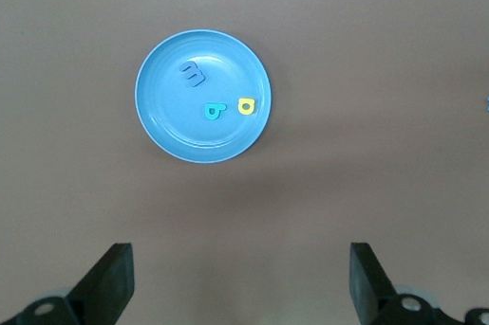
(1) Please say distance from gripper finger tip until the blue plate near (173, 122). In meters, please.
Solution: Distance is 0.418 meters.
